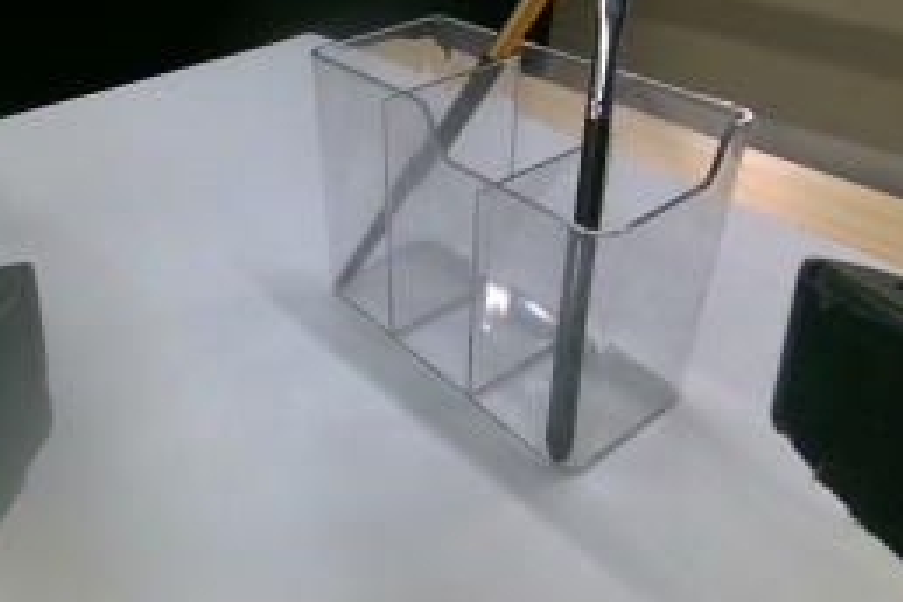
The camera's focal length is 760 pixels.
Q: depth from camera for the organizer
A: 20 cm
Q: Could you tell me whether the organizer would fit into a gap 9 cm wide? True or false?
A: false
